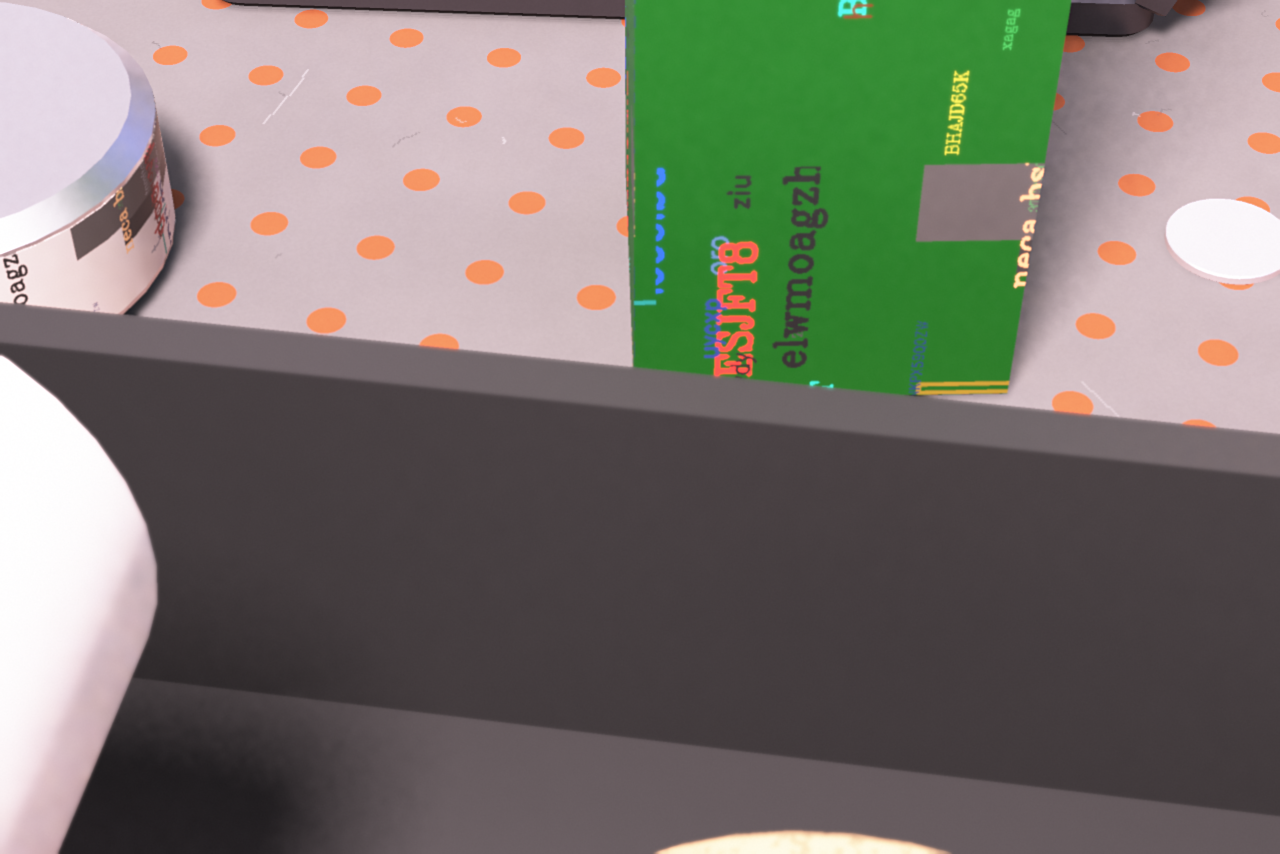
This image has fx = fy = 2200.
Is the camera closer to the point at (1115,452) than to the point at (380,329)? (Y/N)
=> Y.
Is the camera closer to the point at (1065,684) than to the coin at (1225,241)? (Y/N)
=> Y.
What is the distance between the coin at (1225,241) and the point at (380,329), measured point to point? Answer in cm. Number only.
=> 17.0
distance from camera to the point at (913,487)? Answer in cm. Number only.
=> 30.3
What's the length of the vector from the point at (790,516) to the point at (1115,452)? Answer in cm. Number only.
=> 4.6
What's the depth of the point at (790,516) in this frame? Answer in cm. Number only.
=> 31.0
